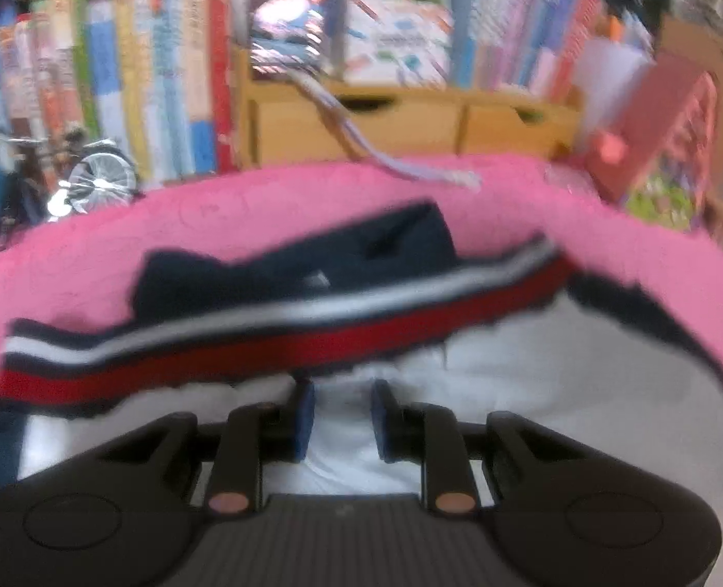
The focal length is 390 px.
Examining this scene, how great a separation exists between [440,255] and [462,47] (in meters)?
0.32

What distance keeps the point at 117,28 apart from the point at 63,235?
0.19 metres

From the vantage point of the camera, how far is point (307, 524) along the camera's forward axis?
5.2cm

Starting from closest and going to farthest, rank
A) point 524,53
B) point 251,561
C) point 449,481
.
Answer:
1. point 251,561
2. point 449,481
3. point 524,53

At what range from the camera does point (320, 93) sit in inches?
12.20

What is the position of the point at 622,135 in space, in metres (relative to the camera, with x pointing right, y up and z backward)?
(0.350, 0.209, -0.394)

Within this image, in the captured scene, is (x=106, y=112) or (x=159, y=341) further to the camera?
(x=106, y=112)

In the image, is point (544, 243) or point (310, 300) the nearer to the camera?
point (310, 300)

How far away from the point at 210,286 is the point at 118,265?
128 millimetres

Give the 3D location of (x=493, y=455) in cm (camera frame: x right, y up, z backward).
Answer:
(3.2, -3.8, -8.2)

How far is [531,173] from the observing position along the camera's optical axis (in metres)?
0.43

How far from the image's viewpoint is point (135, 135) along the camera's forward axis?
0.994ft

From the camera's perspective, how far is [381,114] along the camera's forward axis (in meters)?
0.35

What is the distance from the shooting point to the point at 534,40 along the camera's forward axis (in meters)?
0.40

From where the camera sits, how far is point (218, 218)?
0.29 m

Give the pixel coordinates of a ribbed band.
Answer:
(292, 339)

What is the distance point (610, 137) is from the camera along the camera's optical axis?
15.16 inches

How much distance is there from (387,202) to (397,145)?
9.5 centimetres
